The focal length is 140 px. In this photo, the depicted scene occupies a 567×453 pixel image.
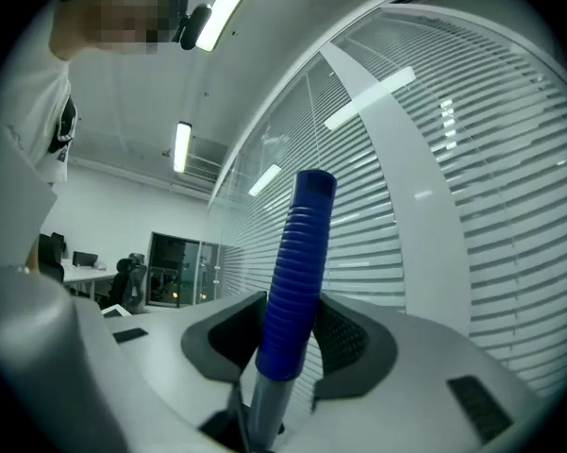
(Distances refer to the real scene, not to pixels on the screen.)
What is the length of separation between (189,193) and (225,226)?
286.3 centimetres

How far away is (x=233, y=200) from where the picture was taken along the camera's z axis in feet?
3.754

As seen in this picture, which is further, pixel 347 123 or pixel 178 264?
pixel 178 264

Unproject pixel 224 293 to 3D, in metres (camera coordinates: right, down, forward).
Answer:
(-0.409, 0.457, 0.893)

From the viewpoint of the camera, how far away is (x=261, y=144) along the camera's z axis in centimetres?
87.8

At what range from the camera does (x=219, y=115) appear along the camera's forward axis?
2107 millimetres

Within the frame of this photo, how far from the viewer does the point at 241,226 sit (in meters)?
0.837

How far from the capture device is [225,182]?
1926 mm

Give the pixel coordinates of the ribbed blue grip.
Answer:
[296, 274]

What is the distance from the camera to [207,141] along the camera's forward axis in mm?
2602

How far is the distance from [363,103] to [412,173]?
242mm

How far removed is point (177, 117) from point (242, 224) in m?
2.913

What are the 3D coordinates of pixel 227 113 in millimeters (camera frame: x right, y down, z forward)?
(-1034, -2049, 2098)

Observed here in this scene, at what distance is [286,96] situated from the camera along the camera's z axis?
78.0 centimetres

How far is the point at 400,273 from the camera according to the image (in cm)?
17.2

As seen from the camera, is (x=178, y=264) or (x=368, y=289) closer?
(x=368, y=289)

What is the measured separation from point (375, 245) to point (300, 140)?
46.3cm

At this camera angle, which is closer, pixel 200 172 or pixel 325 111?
pixel 325 111
